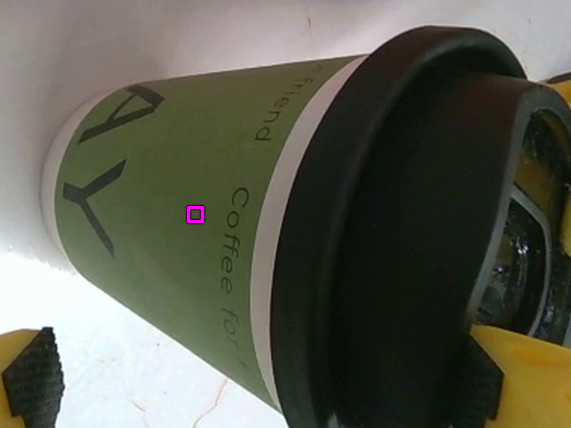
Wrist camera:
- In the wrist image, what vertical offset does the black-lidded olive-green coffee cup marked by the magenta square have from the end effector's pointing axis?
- up 1.3 centimetres
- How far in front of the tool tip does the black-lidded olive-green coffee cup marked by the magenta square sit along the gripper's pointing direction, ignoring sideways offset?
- 2.1 centimetres
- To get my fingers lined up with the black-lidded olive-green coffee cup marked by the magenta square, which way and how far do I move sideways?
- left 1.0 centimetres
